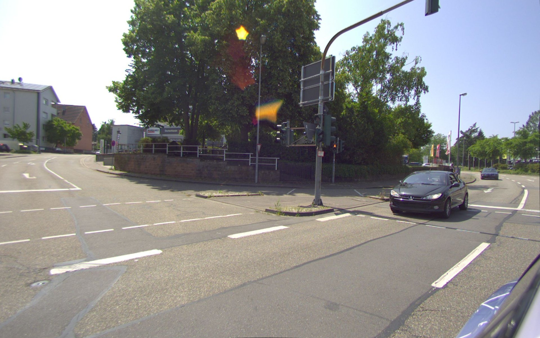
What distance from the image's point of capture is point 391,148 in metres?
26.5

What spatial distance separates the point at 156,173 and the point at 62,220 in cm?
1672

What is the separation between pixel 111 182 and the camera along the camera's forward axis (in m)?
17.6

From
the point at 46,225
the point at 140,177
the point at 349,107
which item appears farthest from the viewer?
the point at 349,107

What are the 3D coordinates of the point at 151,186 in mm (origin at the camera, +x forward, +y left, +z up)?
(16525, 6792, -1155)

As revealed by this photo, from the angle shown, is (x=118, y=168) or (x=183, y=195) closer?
(x=183, y=195)

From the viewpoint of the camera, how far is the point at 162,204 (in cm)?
1021

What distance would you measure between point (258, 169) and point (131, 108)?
16.0 meters

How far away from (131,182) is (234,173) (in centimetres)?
696

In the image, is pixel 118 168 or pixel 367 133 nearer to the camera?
pixel 367 133

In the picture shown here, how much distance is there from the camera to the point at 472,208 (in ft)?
32.5

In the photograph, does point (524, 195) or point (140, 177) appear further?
point (140, 177)

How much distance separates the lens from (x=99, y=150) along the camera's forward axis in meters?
50.2

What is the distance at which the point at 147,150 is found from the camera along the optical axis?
1155 inches

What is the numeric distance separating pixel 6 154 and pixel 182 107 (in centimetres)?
3838

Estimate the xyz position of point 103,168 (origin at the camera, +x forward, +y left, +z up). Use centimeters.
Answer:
(3056, 1783, -25)

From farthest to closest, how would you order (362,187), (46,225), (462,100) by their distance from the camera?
(462,100) > (362,187) > (46,225)

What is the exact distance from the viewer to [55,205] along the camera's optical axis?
936 cm

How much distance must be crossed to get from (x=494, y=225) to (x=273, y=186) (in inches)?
514

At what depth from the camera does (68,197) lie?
439 inches

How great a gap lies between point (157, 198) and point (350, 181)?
1560cm

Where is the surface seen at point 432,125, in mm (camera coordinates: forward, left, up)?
(34689, -20623, 4845)

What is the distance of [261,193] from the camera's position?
13402 millimetres
